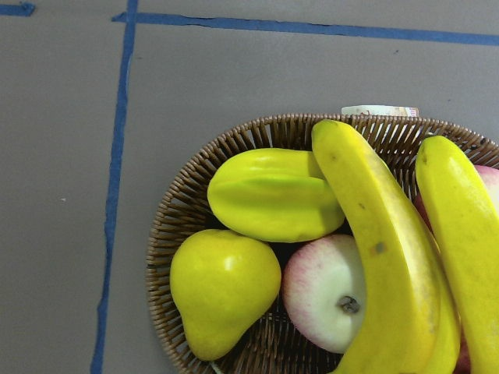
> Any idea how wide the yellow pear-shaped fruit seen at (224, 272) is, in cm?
7 cm wide.
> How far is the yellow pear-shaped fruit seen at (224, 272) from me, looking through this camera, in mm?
229 mm.
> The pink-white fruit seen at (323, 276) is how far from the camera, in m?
That's 0.23 m.
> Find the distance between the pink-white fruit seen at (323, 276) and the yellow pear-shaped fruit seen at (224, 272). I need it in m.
I'd say 0.06 m.
